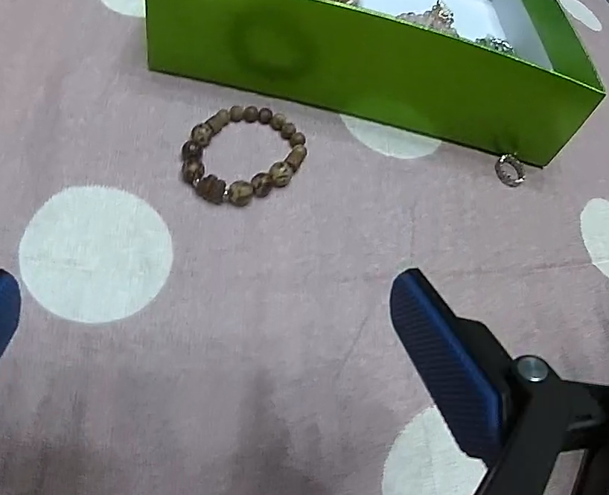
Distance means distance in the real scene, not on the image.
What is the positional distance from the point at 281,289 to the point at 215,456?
0.262 ft

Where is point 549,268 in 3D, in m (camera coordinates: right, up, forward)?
(0.149, -0.021, 0.251)

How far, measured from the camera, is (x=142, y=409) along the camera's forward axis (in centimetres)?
17.0

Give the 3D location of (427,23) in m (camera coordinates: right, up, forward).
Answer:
(0.105, 0.169, 0.323)

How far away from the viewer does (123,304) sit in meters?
0.185

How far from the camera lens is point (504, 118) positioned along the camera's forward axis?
250 mm

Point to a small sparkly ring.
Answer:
(508, 169)

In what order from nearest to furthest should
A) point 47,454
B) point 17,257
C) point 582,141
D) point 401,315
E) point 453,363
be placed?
point 453,363 < point 401,315 < point 47,454 < point 17,257 < point 582,141

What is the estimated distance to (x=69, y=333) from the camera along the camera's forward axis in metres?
0.173

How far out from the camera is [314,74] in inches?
9.30

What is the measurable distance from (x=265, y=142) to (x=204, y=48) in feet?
0.201

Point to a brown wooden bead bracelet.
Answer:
(243, 158)

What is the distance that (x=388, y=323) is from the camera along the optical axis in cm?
21.3

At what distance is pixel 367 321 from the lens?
0.693 ft

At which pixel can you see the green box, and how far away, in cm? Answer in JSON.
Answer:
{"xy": [322, 57], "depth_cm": 22.4}

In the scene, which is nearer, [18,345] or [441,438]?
[18,345]

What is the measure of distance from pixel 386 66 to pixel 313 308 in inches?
5.05

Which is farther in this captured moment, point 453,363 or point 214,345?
point 214,345

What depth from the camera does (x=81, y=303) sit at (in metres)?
0.180

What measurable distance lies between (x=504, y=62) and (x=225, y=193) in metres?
0.161
